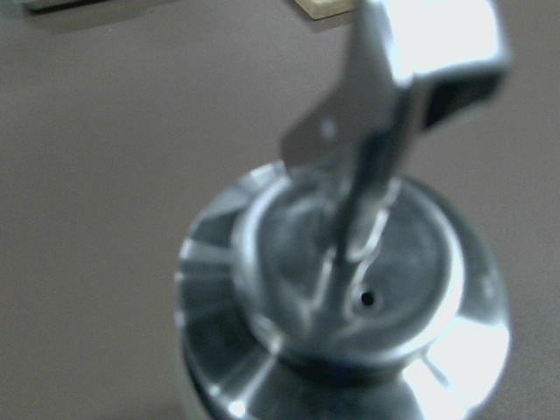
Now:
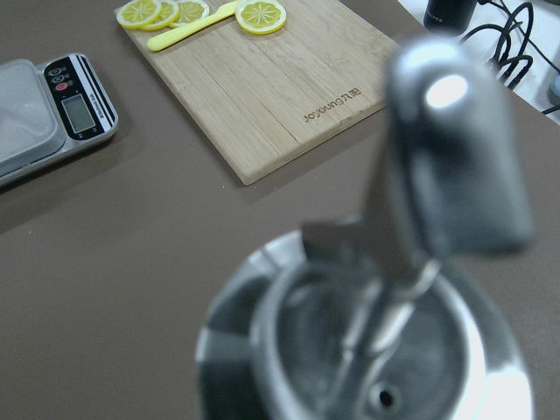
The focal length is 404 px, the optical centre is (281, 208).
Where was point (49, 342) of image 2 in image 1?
[120, 100]
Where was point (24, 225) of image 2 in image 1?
[105, 25]
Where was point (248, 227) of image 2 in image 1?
[314, 46]
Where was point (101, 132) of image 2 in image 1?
out of view
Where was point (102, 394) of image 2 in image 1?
[166, 138]
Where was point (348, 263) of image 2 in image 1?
moved
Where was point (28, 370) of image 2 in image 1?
[98, 116]
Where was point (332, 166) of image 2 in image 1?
hidden
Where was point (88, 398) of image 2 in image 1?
[153, 139]
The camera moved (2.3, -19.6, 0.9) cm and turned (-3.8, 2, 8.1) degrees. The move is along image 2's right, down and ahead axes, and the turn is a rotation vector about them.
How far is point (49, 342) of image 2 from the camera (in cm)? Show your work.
Match in image 1: (120, 100)
Lens distortion: small
Without the rotation = (120, 100) rotated by (3.8, -2, -8.1) degrees = (84, 95)
Parallax in y = 95 - 342 = -247 px
Pixels from centre = 95 - 208 = -113 px
Depth = (focal length × move down - pixels from centre × move ahead) / parallax = (404 × (-19.6) - (-113) × 0.9) / (-247) = (-7918.4 - (-101.7)) / (-247) = -7816.7 / (-247) = 31.6 cm
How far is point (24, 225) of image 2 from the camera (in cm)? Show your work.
Match in image 1: (105, 25)
Lens distortion: small
Without the rotation = (105, 25) rotated by (3.8, -2, -8.1) degrees = (55, 18)
Parallax in y = 18 - 225 = -207 px
Pixels from centre = 18 - 208 = -190 px
Depth = (focal length × move down - pixels from centre × move ahead) / parallax = (404 × (-19.6) - (-190) × 0.9) / (-207) = (-7918.4 - (-171)) / (-207) = -7747.4 / (-207) = 37.4 cm
